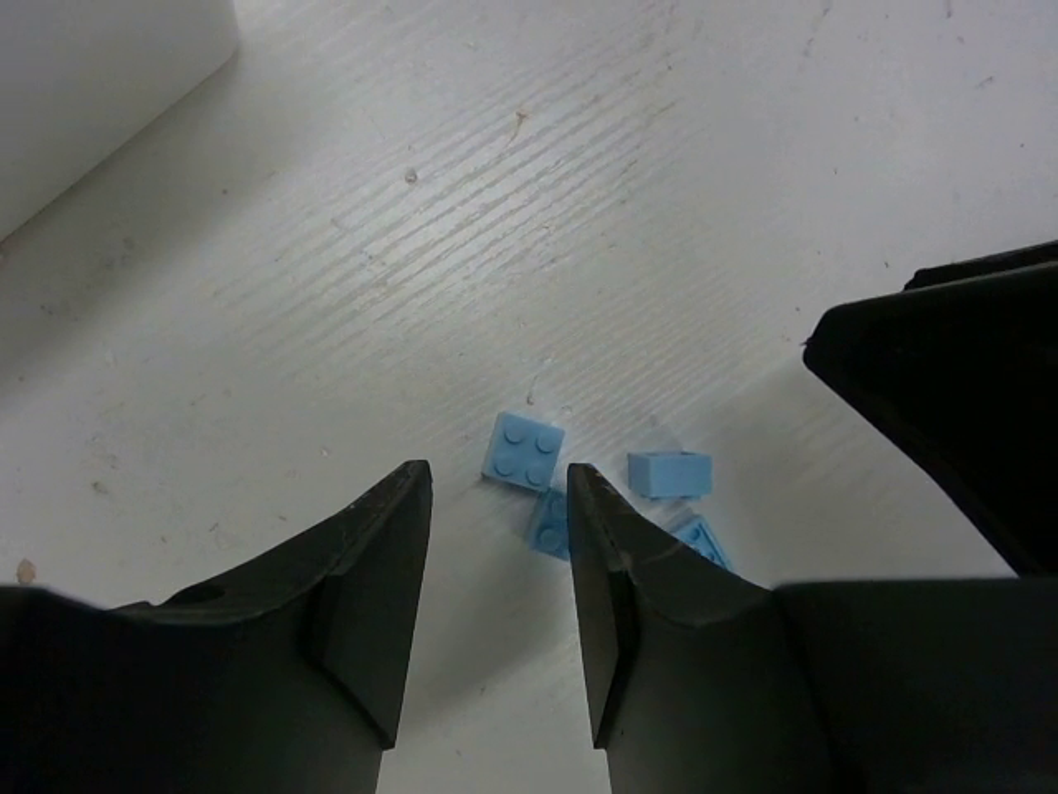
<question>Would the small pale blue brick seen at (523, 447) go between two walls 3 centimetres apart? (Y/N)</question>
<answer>Y</answer>
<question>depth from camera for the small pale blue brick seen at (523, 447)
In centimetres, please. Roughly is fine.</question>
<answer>roughly 16 centimetres</answer>
